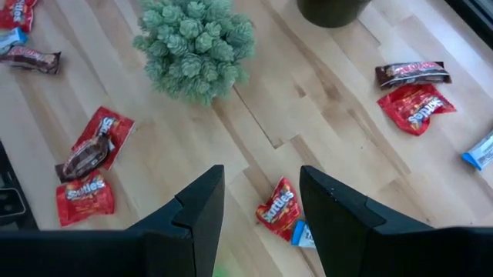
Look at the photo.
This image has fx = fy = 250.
width (the dark brown candy at (421,72)) = 3.1 cm.
the red candy at (410,104) width = 7.7 cm.
the dark brown candy at (421,72) depth estimate = 35.0 cm.
the dark brown candy at (421,72) / the red candy at (410,104) distance = 4.6 cm.
viewer distance to the red candy at (410,104) = 35.8 cm.
